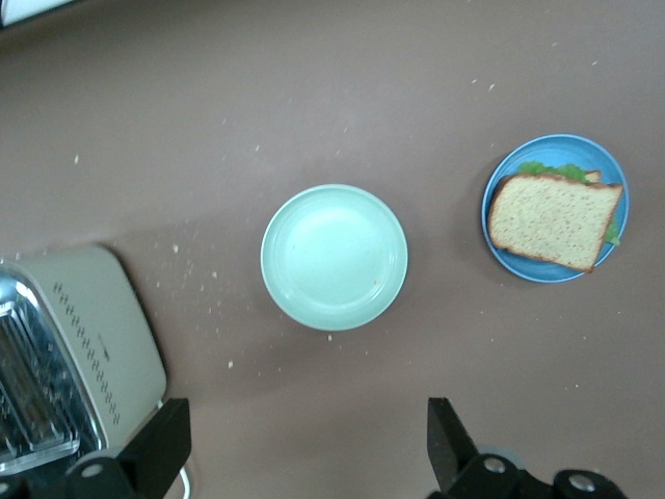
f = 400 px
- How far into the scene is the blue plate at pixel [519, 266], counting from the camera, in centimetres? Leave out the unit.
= 55.6
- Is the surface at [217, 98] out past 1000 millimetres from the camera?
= Nope.
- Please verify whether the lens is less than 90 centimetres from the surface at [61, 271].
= Yep.
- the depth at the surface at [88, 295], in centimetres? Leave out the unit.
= 46.0
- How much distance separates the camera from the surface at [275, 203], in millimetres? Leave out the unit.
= 556
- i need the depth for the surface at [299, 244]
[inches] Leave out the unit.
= 22.0
